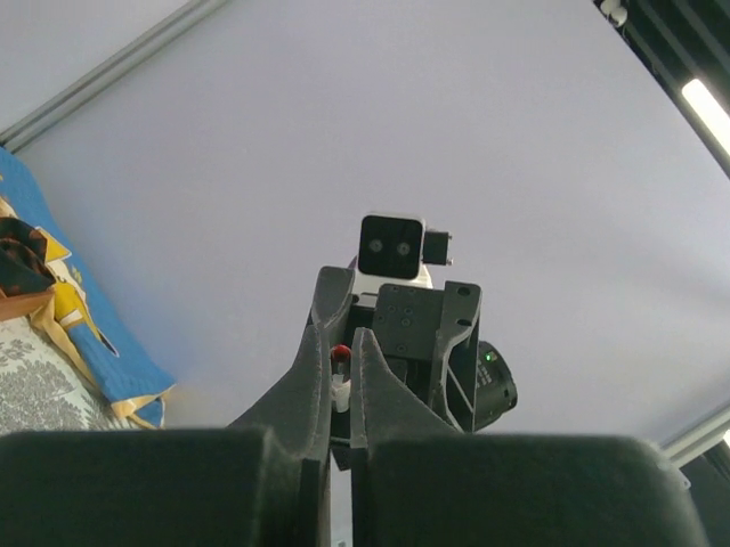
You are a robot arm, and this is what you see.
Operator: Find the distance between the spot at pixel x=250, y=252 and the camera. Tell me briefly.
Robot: 32.5 inches.
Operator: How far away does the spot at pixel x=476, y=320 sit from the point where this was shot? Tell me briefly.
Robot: Looks like 10.5 inches.
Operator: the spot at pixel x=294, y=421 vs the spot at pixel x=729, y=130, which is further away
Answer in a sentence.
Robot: I'd go with the spot at pixel x=729, y=130.
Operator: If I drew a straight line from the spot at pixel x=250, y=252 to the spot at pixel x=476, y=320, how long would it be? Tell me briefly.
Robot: Around 24.3 inches.
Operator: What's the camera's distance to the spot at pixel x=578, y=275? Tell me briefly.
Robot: Around 31.1 inches.
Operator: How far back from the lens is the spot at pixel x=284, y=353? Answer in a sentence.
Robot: That's 31.8 inches.
